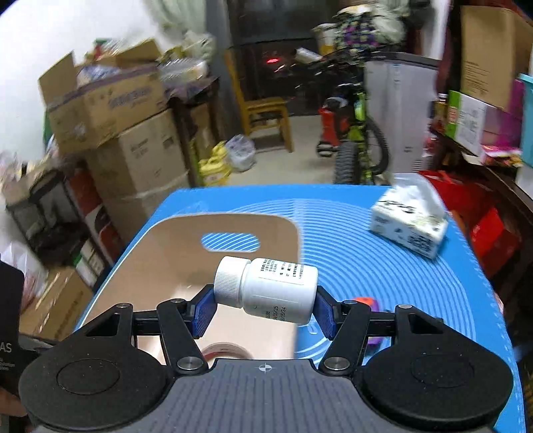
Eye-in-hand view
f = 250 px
Input: Mirror this picture across its horizontal midline: is the beige bin at (173, 252) now left or right of centre?
Output: left
Input: Would cropping away the left half of this picture keep the part of the beige bin at (173, 252) in view?
Output: no
